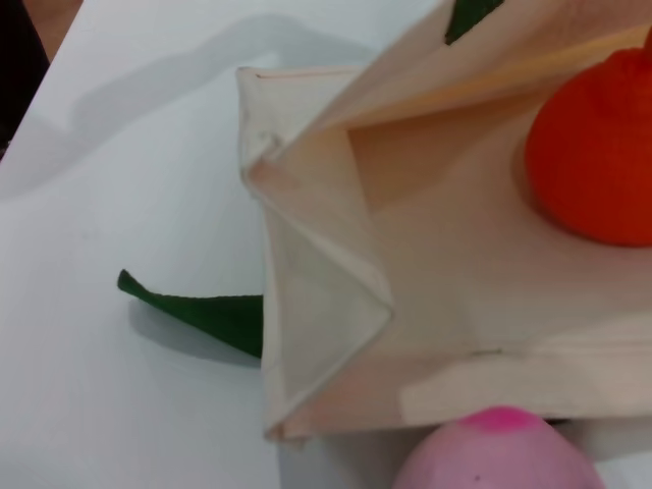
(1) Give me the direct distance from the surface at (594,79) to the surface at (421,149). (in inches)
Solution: Approx. 3.7 in.
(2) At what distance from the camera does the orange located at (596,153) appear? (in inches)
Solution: Approx. 10.6 in.
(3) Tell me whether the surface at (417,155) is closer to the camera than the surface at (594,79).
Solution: No.
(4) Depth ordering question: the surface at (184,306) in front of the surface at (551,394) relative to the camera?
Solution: No.
